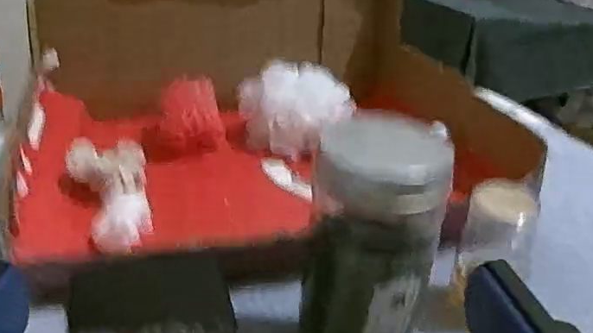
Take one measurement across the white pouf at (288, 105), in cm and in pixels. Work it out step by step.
Real size ≈ 9.4 cm
Edges: (250, 143), (327, 69)
Size in pixels = √((327 − 250)² + (143 − 69)²) = 107 px
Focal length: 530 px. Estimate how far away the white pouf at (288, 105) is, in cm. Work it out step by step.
Depth = focal length × real size ÷ size in pixels = 530 × 9.4 ÷ 107 = 46.6 cm
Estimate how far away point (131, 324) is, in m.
0.188
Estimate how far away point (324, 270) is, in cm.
21.1
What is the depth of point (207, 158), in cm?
44.3
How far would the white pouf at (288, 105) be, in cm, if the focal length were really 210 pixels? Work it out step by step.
Depth = focal length × real size ÷ size in pixels = 210 × 9.4 ÷ 107 = 18.4 cm
